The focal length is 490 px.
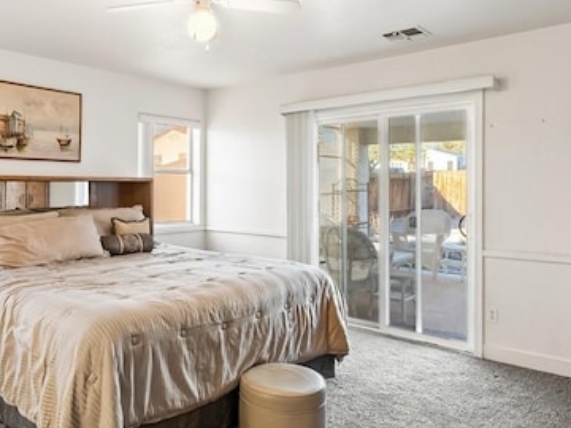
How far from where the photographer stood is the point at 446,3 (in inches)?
124

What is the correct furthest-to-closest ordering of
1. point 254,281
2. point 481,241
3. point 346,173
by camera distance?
1. point 346,173
2. point 481,241
3. point 254,281

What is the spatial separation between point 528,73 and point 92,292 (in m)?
3.38

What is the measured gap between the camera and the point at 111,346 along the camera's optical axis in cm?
196

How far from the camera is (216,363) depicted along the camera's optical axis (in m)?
2.46

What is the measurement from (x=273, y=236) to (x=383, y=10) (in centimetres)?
263

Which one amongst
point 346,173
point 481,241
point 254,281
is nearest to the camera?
point 254,281

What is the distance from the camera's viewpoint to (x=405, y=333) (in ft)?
15.0

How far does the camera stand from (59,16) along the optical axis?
303 centimetres

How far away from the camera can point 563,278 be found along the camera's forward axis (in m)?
3.82

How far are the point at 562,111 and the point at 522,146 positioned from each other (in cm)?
33

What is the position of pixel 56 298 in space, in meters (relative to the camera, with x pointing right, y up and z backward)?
(-1.12, -0.42, -2.30)

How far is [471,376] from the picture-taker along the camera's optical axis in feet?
12.2

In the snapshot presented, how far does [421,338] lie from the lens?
448cm

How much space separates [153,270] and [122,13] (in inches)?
66.3

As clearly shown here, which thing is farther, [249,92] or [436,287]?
[249,92]

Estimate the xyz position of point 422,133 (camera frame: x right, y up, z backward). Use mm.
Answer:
(1137, 689, -4396)

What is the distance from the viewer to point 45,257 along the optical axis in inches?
127

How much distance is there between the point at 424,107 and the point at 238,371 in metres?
2.79

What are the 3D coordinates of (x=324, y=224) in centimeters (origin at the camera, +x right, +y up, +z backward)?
(36, -9, -501)

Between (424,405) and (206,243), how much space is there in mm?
3181

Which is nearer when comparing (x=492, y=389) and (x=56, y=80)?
(x=492, y=389)
